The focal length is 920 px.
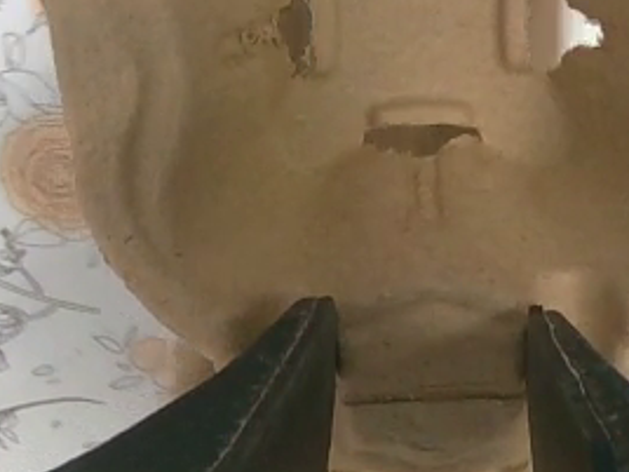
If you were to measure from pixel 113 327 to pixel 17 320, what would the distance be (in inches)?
1.22

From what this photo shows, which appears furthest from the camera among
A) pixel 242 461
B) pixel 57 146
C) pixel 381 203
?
pixel 57 146

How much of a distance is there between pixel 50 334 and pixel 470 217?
7.66 inches

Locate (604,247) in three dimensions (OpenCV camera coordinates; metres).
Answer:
(0.049, 0.002, 0.151)

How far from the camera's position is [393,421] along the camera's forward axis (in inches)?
6.47

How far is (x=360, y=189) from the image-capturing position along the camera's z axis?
172mm

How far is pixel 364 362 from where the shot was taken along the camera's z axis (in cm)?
15.9

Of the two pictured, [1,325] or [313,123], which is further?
[1,325]

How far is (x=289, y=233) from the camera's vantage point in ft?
0.55

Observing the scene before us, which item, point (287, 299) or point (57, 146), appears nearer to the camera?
point (287, 299)

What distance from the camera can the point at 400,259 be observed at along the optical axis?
160 mm

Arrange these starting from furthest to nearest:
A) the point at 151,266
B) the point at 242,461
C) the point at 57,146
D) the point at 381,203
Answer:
the point at 57,146 > the point at 381,203 > the point at 151,266 > the point at 242,461

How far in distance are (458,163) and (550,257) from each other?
0.086ft

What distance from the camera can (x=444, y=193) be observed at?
0.17m

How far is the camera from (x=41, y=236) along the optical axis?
1.008 feet

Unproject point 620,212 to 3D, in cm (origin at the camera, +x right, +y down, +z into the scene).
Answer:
(5.1, -0.4, 14.9)

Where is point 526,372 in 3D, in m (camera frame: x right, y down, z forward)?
(0.034, 0.022, 0.145)

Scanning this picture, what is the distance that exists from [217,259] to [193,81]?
0.03 metres

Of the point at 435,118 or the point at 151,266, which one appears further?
the point at 435,118

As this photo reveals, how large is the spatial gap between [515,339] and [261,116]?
60mm

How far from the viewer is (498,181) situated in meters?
0.17

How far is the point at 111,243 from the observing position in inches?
5.69

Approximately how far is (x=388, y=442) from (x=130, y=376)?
0.17 metres
